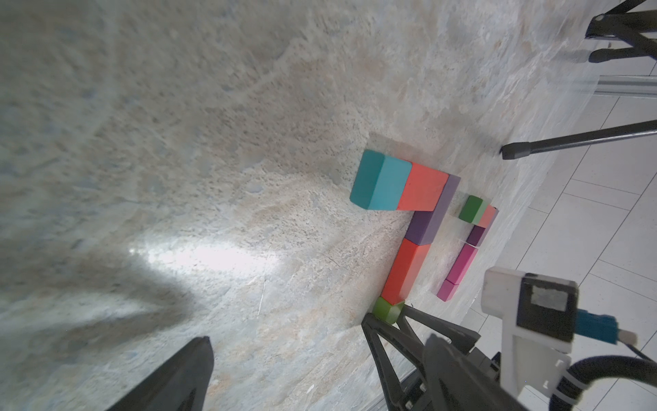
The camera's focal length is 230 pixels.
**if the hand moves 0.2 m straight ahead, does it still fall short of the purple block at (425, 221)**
No

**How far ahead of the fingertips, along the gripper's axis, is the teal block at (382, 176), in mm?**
57 mm

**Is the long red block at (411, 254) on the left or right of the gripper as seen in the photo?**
Right

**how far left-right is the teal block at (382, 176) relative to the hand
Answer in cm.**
Right by 3.4 cm

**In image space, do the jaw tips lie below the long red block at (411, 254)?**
Yes

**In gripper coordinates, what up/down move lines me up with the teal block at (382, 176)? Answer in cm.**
Up by 5.0 cm

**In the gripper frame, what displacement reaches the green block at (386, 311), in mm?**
Right by 63 mm, down by 84 mm and forward by 92 mm

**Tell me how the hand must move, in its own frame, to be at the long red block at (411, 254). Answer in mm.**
Right by 80 mm, down by 30 mm and forward by 101 mm

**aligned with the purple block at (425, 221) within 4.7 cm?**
No

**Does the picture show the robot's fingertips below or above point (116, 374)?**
Above

